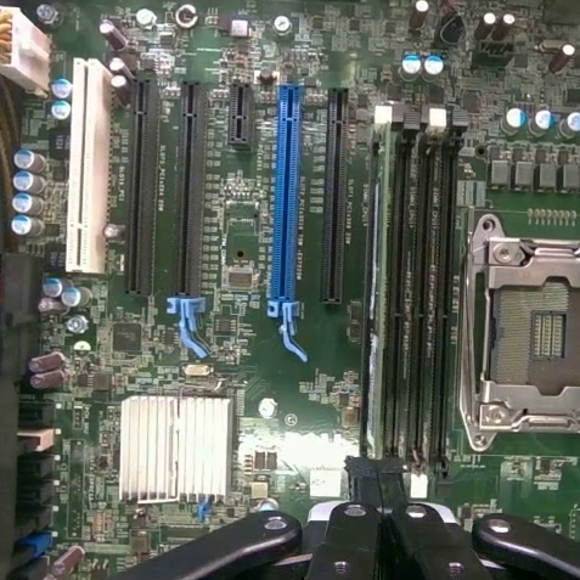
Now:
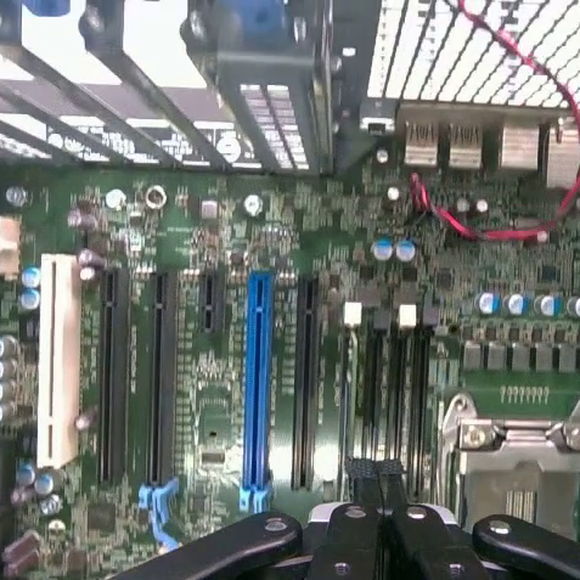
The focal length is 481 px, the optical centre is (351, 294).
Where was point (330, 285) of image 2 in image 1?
[358, 104]
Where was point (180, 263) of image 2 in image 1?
[210, 81]
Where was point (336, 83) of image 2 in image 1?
out of view
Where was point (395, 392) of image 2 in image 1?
[424, 208]
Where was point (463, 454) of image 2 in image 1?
[492, 268]
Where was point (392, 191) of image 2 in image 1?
[420, 3]
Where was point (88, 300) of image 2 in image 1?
[117, 119]
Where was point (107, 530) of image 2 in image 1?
[133, 350]
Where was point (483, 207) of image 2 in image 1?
[510, 20]
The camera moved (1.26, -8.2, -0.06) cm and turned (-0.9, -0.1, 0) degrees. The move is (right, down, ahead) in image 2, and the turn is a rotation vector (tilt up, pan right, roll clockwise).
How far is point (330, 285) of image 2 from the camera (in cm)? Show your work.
Match in image 1: (358, 104)
Lens distortion: small
Without the rotation = (358, 104) rotated by (0.9, 0.1, 0) degrees = (359, 95)
Disparity in y = 95 − 285 = -190 px
Pixels from centre = 95 − 294 = -199 px
Depth = (focal length × move down − pixels from centre × move ahead) ÷ disparity = (481 × (-8.2) − (-199) × (-0.06)) ÷ (-190) = (-3944.2 − 11.94) ÷ (-190) = -3956.14 ÷ (-190) = 20.8 cm
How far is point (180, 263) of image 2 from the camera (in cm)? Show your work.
Match in image 1: (210, 81)
Lens distortion: small
Without the rotation = (210, 81) rotated by (0.9, 0.1, 0) degrees = (210, 72)
Disparity in y = 72 − 263 = -191 px
Pixels from centre = 72 − 294 = -222 px
Depth = (focal length × move down − pixels from centre × move ahead) ÷ disparity = (481 × (-8.2) − (-222) × (-0.06)) ÷ (-191) = (-3944.2 − 13.32) ÷ (-191) = -3957.52 ÷ (-191) = 20.7 cm
